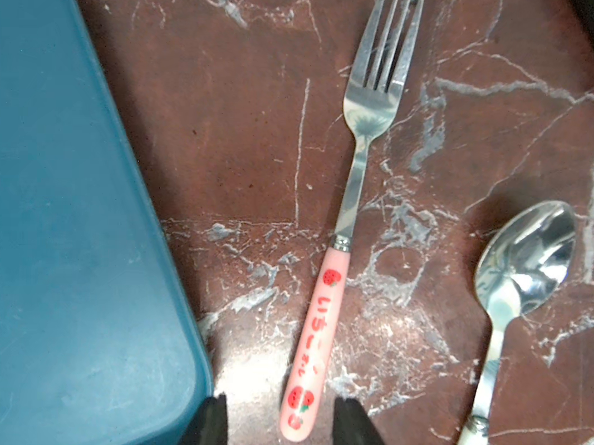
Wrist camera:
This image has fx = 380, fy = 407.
Question: Checking alignment with the spoon: does the arm go left or right?
Answer: right

Question: Is the pink strawberry-handled fork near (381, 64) on the gripper's right or left side?
Answer: right

Question: Give the up/down error between the gripper's forward axis and the pink strawberry-handled fork, measured in the wrist camera view.
Answer: up by 2.6 inches

